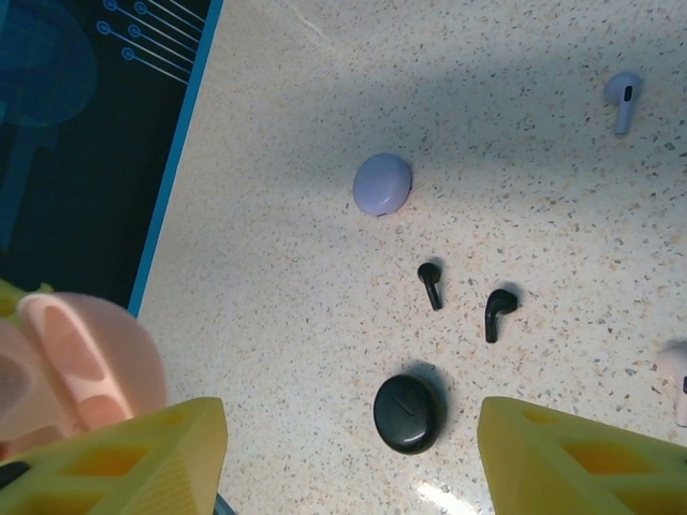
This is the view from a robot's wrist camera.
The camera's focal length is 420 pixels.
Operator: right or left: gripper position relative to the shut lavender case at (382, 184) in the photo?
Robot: Left
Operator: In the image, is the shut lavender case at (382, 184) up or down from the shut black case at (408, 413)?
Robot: Up
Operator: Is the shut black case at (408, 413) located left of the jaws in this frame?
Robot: No
